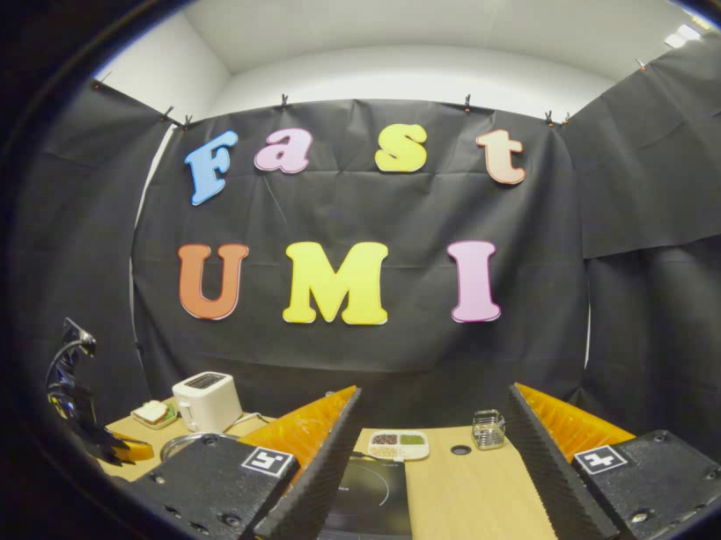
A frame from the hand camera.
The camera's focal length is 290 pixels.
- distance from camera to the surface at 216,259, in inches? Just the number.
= 38.7
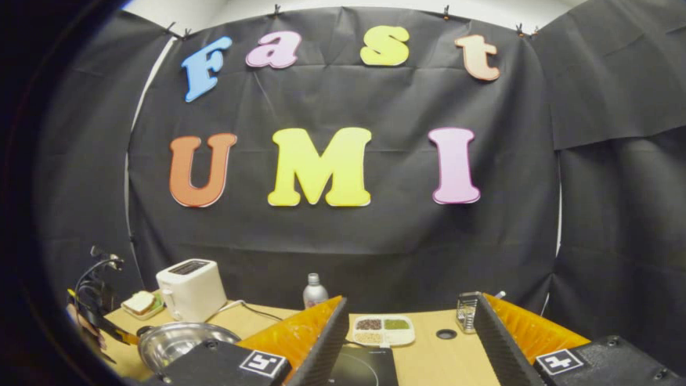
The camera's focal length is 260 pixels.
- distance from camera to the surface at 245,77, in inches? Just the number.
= 35.7
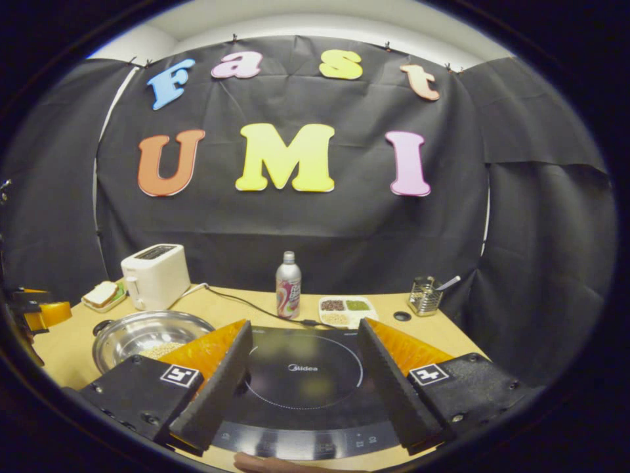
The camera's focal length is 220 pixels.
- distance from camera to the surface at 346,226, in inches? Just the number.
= 30.4
